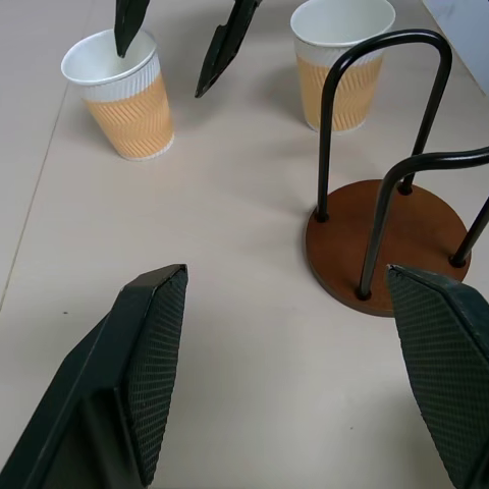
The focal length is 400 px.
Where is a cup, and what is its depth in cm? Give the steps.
Position in the image: (122, 89)
Edges: (93, 34), (170, 145)
Apparent size = sqrt((170 - 93)^2 + (145 - 34)^2) = 135 px
Real size: about 10.6 cm
Distance from the camera = focal length * real size / apparent size = 400 * 10.6 / 135 = 31.4 cm
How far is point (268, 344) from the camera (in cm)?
24.7
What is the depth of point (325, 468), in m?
0.209
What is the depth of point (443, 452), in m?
0.077
